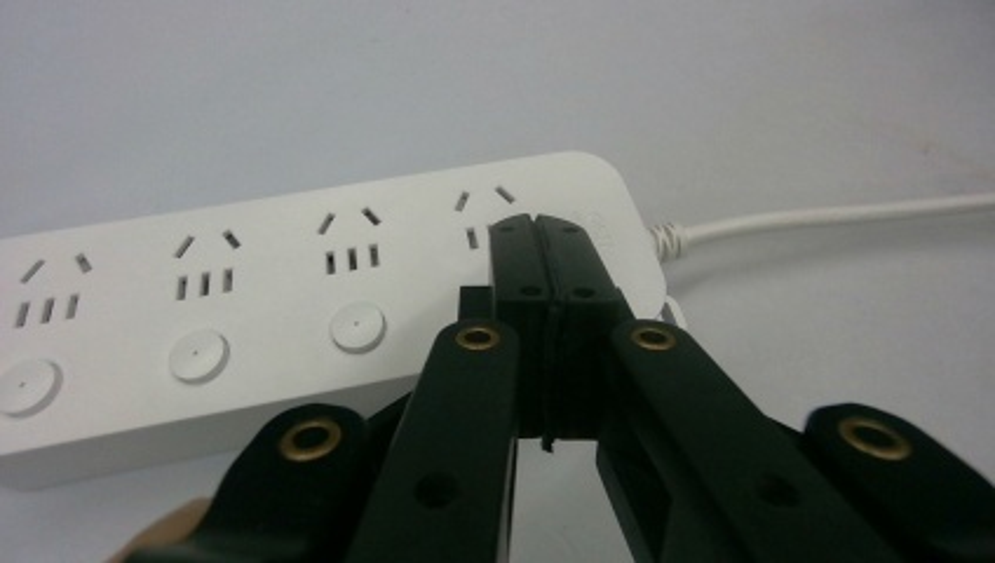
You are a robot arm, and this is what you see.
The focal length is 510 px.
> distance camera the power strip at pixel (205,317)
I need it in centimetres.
About 14.0 cm
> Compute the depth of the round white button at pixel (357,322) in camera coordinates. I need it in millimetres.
About 138 mm
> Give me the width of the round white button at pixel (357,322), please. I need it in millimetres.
About 14 mm
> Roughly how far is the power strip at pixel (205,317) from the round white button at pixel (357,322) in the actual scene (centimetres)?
About 4.3 cm
